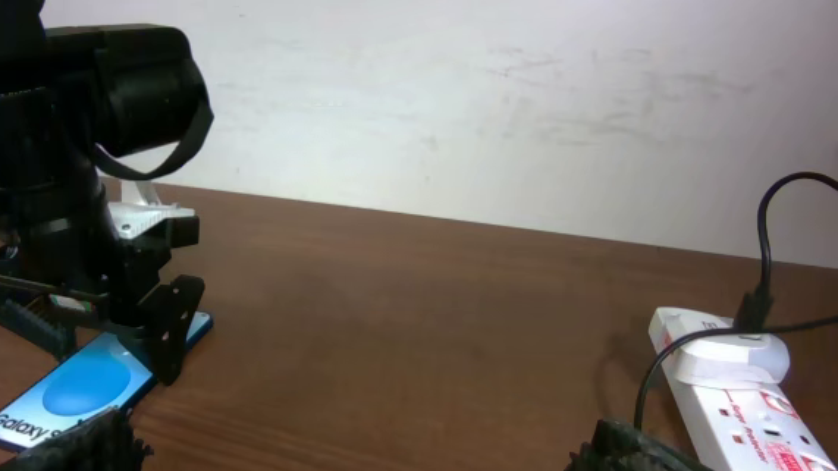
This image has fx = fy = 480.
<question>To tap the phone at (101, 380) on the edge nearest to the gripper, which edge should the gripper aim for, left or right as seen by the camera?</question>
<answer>right</answer>
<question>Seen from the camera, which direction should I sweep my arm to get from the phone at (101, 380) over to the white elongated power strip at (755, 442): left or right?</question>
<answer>right</answer>
